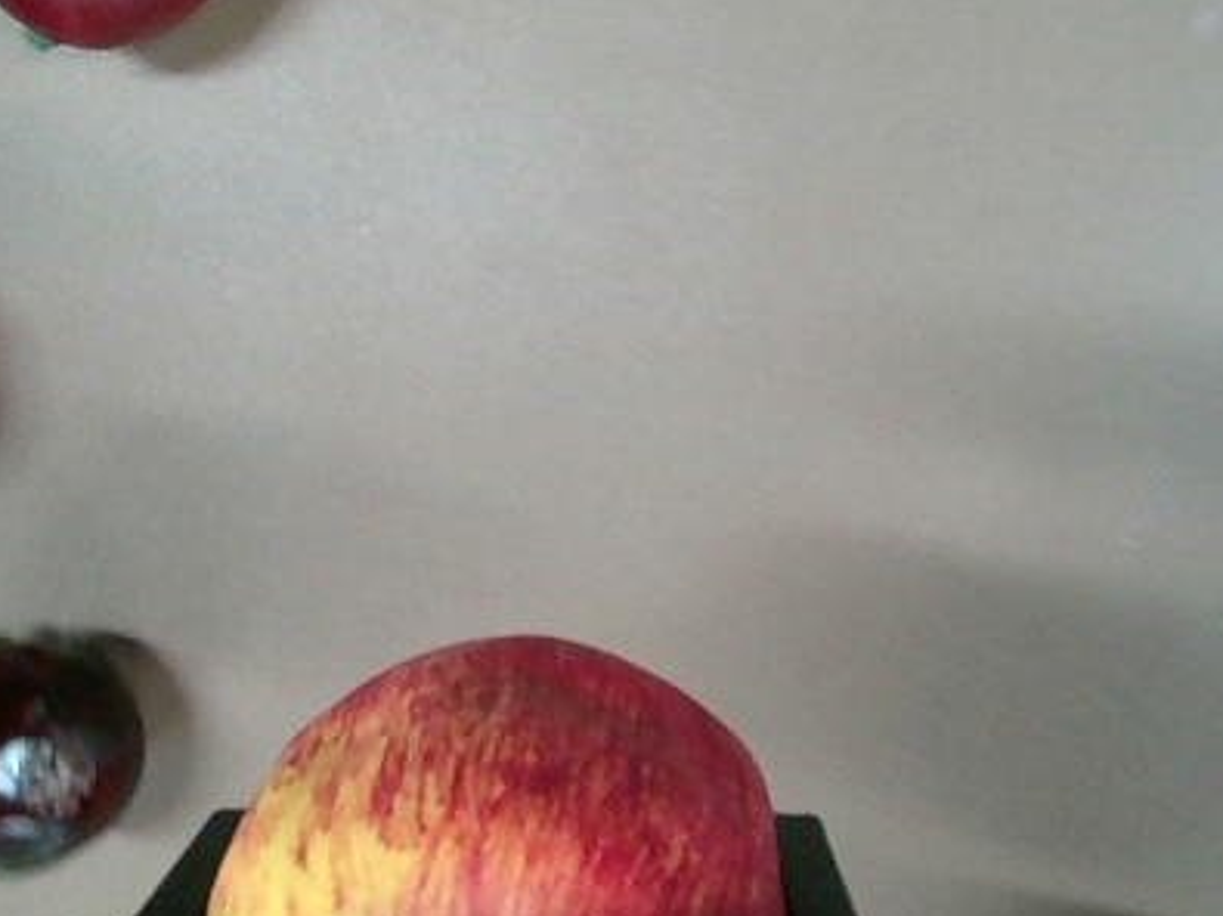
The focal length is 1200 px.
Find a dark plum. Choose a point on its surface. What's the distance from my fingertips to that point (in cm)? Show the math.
Where the fingertips would meet: pixel (513, 906), depth ~ 16.4 cm
Dark plum: pixel (26, 734), depth ~ 30.4 cm
Forward = object depth - fingertip depth = 30.4 - 16.4 = 14.0 cm
Right of the fingertips ~ -13.3 cm
Down from the fingertips ~ 1.0 cm
Distance = sqrt(forward**2 + right**2 + down**2) = sqrt(14.0**2 + (-13.3)**2 + 1.0**2) = 19.3 cm
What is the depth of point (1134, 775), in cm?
30.3
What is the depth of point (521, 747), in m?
0.128
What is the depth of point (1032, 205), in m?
0.288
